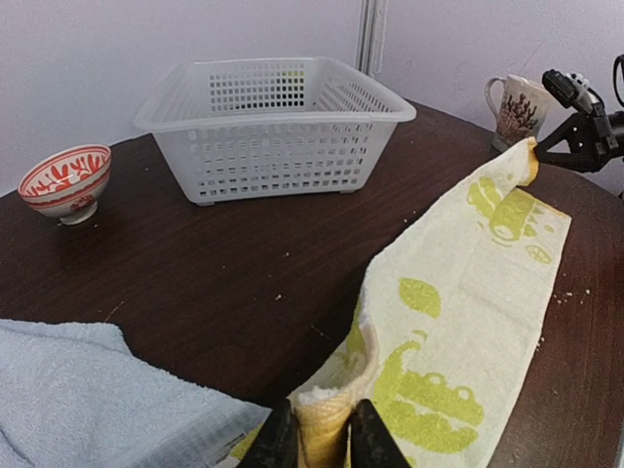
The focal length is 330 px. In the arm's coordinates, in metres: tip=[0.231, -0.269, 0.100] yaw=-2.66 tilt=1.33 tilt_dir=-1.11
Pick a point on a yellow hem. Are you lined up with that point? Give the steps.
Yellow hem: at (327, 424)
Where the gripper would land if lowered vertically: (323, 413)
Gap right in the picture ≈ 0.000 m
Gap up in the picture ≈ -0.008 m
Picture right, in the arm's axes = (cos(yaw), sin(yaw)) = (cos(-2.66), sin(-2.66)) = (-0.886, -0.463)
Picture up, in the arm's axes = (-sin(yaw), cos(yaw)) = (0.463, -0.886)
Move = gap right · picture right + gap up · picture up = 0.000 · (-0.886, -0.463) + (-0.008) · (0.463, -0.886) = (-0.004, 0.007) m
Target = tip + move = (0.231, -0.269) + (-0.004, 0.007) = (0.227, -0.262) m
Length of the move = √((-0.004)² + 0.007²) = 0.008 m
Lined up (within 0.02 m)? 0.008 < 0.02, so yes
